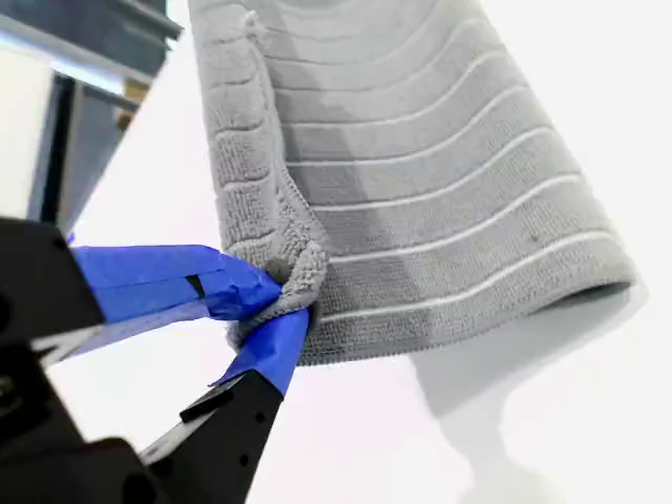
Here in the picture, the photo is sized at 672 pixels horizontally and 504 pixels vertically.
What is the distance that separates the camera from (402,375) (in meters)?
0.221

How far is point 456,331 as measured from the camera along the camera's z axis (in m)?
0.153

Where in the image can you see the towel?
[420, 179]

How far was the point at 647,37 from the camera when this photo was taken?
0.569ft

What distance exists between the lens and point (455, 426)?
200 mm

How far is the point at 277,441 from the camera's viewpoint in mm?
273

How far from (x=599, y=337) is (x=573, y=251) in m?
0.040

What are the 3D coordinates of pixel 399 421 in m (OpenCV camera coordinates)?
(0.027, 0.078, 0.218)

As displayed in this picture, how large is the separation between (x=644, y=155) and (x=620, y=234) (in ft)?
0.094

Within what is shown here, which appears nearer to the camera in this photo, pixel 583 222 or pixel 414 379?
pixel 583 222

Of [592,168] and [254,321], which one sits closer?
[254,321]

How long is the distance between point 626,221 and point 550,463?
0.296 ft

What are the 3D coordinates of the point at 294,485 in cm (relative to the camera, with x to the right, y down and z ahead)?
(-2.4, 12.6, 25.6)

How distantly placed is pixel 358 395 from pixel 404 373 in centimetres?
3.1

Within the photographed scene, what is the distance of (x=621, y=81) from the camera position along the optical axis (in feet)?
0.583

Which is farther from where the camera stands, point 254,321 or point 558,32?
point 558,32

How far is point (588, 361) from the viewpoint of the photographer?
0.168 meters

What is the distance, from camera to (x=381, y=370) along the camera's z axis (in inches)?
9.07
